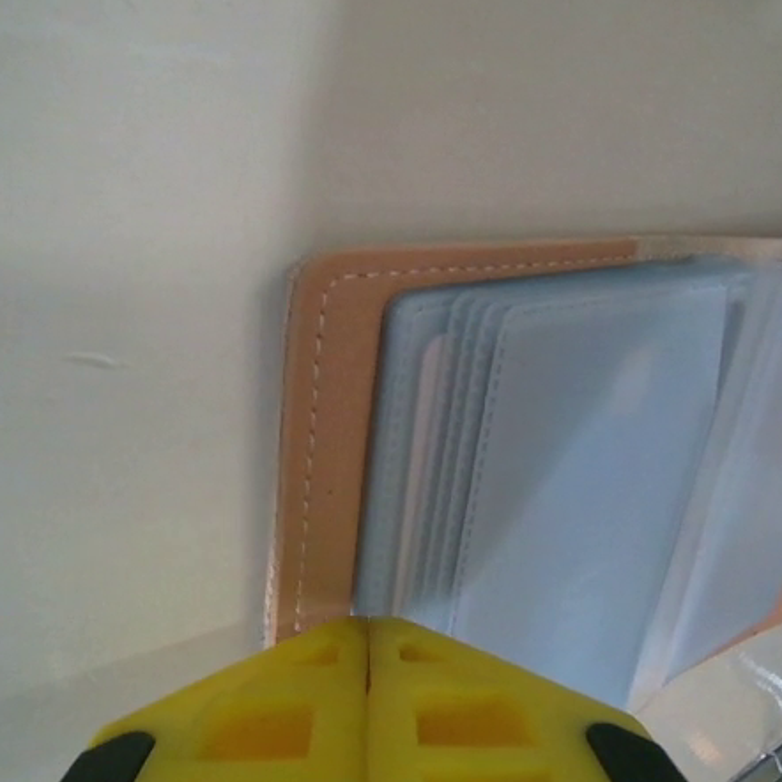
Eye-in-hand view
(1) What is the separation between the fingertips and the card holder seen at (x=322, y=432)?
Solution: Approximately 0.032 m
